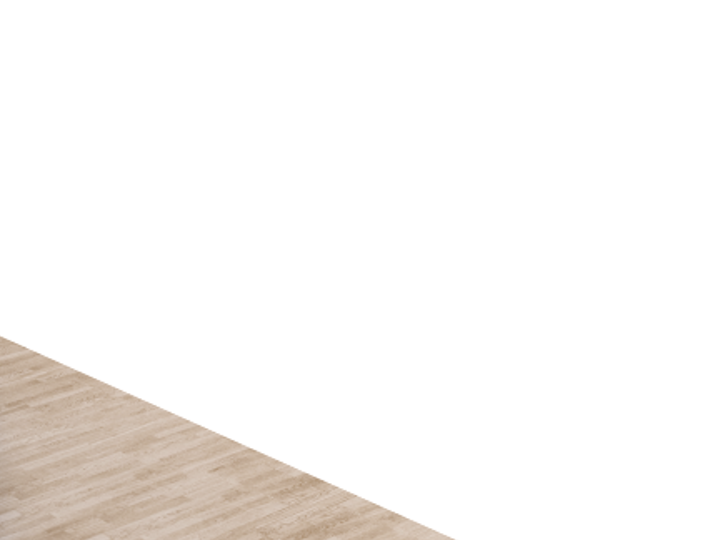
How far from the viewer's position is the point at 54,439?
3.53m

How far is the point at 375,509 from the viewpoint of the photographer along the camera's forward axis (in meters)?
3.23

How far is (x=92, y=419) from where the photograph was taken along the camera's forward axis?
12.0 feet

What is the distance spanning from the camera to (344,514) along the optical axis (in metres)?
3.20

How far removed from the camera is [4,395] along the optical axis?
12.4 feet

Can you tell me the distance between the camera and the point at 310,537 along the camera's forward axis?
3.09m

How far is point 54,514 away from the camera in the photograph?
3.15 metres
